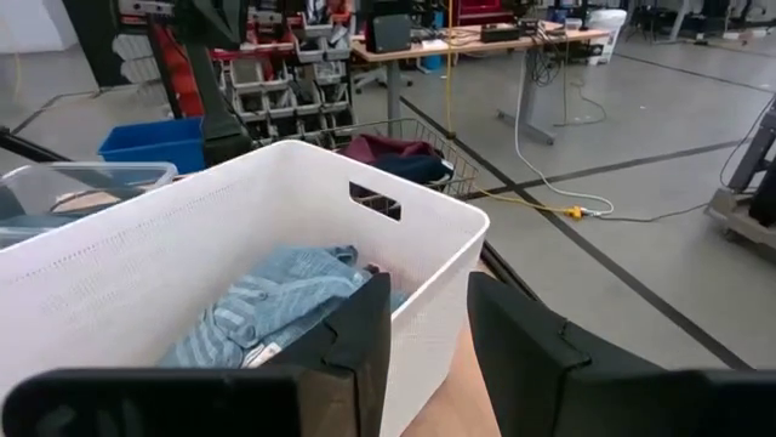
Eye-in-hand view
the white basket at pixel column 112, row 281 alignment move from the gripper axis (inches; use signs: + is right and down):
(-11.2, 5.3)
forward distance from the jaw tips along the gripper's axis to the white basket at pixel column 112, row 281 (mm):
242
